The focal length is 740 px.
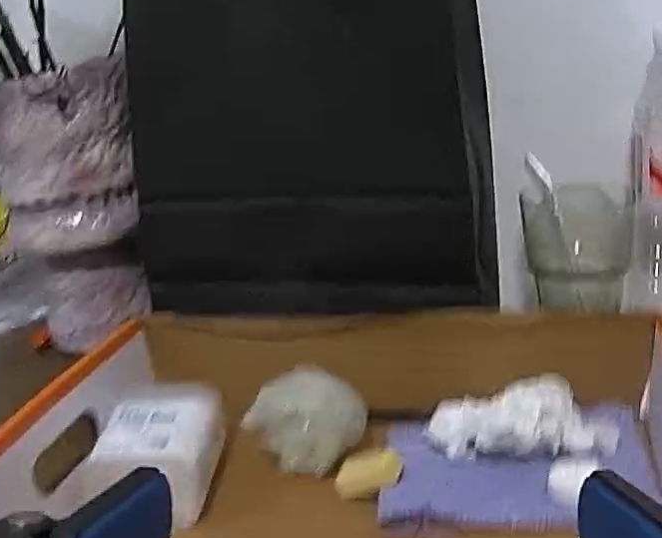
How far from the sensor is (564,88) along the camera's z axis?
0.52 metres

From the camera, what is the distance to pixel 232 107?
49.9cm

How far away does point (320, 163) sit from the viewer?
1.599 ft

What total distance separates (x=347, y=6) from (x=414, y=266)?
0.17m

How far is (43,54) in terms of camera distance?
1.705 ft

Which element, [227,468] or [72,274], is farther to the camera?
[72,274]

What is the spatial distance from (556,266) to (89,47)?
0.44m

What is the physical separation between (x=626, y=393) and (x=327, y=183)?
233mm

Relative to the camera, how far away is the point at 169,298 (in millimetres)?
555

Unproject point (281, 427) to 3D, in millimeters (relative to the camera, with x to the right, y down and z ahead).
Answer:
(-27, 83, 385)

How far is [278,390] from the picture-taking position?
15.47 inches

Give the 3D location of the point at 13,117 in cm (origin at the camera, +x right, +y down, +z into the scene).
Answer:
(-24.7, -11.9, 53.2)

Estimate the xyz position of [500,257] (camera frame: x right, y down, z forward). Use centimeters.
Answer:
(13.4, -1.0, 58.0)

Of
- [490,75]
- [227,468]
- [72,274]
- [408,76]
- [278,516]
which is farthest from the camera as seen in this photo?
[72,274]

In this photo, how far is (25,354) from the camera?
62.4cm

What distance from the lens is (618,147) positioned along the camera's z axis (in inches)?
20.64

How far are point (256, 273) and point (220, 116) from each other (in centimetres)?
11.4

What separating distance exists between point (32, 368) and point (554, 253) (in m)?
0.43

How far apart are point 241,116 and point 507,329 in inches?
9.08

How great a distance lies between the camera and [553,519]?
1.072 feet

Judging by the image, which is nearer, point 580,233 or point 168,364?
point 168,364

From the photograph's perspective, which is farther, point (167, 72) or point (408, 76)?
point (167, 72)

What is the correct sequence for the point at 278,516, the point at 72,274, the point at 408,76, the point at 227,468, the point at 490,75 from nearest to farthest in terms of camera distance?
the point at 278,516, the point at 227,468, the point at 408,76, the point at 490,75, the point at 72,274
